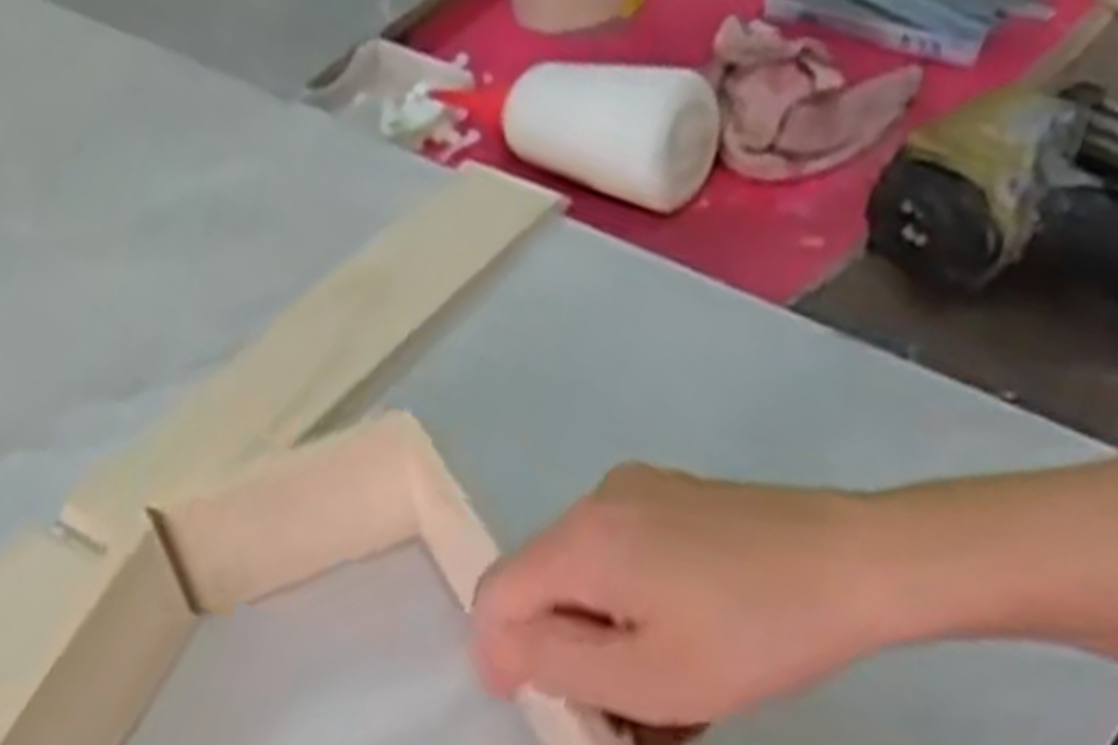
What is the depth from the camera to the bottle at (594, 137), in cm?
74.5
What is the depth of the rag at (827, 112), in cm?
73.8
